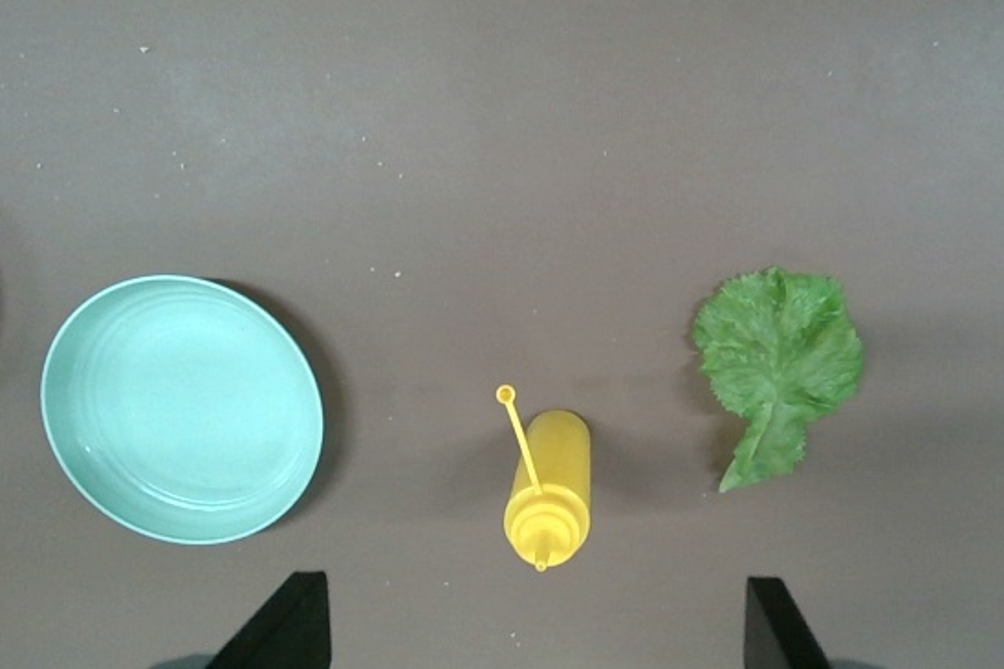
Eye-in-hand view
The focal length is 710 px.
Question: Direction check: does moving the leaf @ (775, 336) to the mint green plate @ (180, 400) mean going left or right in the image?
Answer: left

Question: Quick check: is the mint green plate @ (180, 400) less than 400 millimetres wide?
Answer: yes

